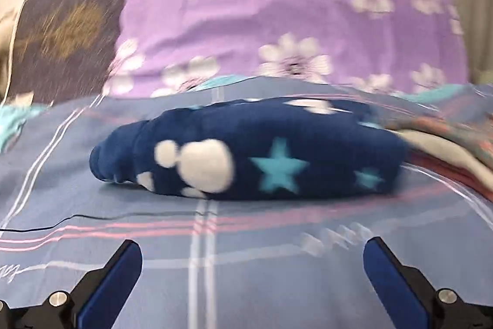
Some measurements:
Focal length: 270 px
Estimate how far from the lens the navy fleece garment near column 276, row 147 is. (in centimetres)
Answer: 28.0
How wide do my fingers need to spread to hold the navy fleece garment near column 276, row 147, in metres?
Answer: 0.117
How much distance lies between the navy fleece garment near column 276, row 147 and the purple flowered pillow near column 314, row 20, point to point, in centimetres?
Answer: 72.9
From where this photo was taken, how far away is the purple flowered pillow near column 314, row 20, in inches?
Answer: 31.6
